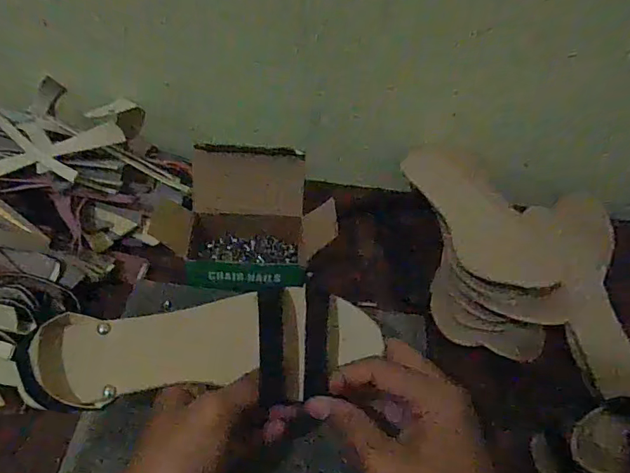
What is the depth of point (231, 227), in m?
0.454
